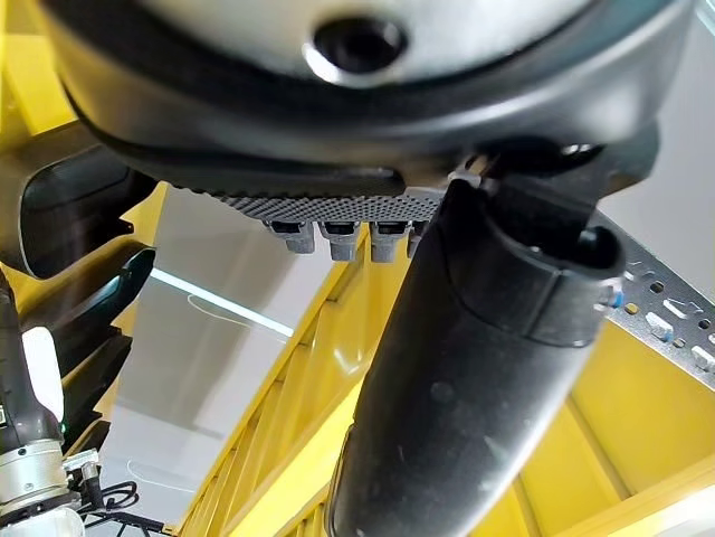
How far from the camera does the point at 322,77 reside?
4.6 centimetres

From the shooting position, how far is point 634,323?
276mm

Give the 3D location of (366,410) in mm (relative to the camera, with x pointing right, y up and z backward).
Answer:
(-2, -30, -80)

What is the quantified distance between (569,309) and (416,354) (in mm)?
28

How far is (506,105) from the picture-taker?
1.76 inches

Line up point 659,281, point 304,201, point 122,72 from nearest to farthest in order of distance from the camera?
point 122,72, point 304,201, point 659,281

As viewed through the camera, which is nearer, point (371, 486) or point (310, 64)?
point (310, 64)

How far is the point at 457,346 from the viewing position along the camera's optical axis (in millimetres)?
62

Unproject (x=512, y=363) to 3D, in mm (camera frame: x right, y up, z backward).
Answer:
(25, -14, -61)

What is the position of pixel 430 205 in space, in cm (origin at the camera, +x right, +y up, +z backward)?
(1.6, 2.2, -9.3)

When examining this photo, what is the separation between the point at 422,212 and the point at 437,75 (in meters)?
0.054

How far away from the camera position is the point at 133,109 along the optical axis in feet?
0.159

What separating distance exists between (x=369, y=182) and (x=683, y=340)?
1.130 ft

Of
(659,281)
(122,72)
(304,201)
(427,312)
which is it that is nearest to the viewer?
(122,72)

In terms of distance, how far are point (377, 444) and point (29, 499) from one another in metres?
0.342

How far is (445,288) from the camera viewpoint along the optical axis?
61 millimetres

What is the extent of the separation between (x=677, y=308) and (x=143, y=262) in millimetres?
746

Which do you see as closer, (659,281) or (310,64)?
(310,64)

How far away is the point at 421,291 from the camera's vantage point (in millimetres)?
65

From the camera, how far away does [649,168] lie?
0.056 m

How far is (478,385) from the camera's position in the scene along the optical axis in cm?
6.3

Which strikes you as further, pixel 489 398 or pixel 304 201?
pixel 304 201

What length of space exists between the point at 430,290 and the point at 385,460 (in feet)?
0.132
